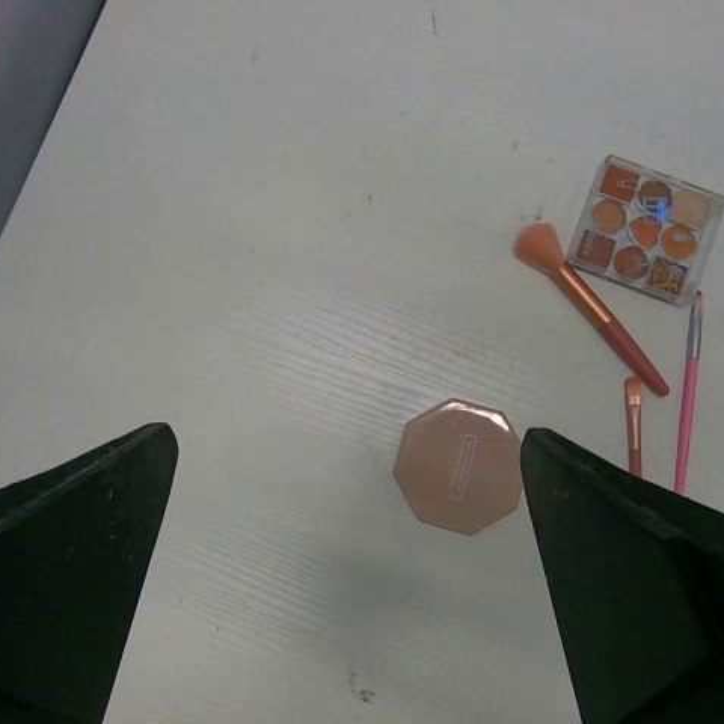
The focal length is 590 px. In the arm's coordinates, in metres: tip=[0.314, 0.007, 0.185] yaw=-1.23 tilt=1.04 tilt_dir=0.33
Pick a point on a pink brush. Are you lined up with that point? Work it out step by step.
Pink brush: at (688, 395)
Going straight down, the gripper lands at: (358, 452)
Offset right in the picture ≈ 0.176 m
Offset up in the picture ≈ 0.030 m
Picture right, in the arm's axes = (cos(yaw), sin(yaw)) = (cos(-1.23), sin(-1.23)) = (0.334, -0.942)
Picture up, in the arm's axes = (-sin(yaw), cos(yaw)) = (0.942, 0.334)
Move = offset right × picture right + offset up × picture up = 0.176 × (0.334, -0.942) + 0.030 × (0.942, 0.334) = (0.087, -0.156) m
Target = tip + move = (0.314, 0.007) + (0.087, -0.156) = (0.401, -0.149) m
Distance to move = √(0.087² + (-0.156)²) = 0.179 m
Lined up (within 0.02 m)? 0.179 ≥ 0.02, so no
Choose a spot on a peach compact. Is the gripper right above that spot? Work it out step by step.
Peach compact: at (649, 225)
Going straight down, the gripper lands at: (358, 452)
Offset right in the picture ≈ 0.159 m
Offset up in the picture ≈ 0.123 m
Picture right, in the arm's axes = (cos(yaw), sin(yaw)) = (cos(-1.23), sin(-1.23)) = (0.334, -0.942)
Picture up, in the arm's axes = (-sin(yaw), cos(yaw)) = (0.942, 0.334)
Move = offset right × picture right + offset up × picture up = 0.159 × (0.334, -0.942) + 0.123 × (0.942, 0.334) = (0.169, -0.109) m
Target = tip + move = (0.314, 0.007) + (0.169, -0.109) = (0.483, -0.102) m
Distance to move = √(0.169² + (-0.109)²) = 0.201 m
Lined up (within 0.02 m)? 0.201 ≥ 0.02, so no
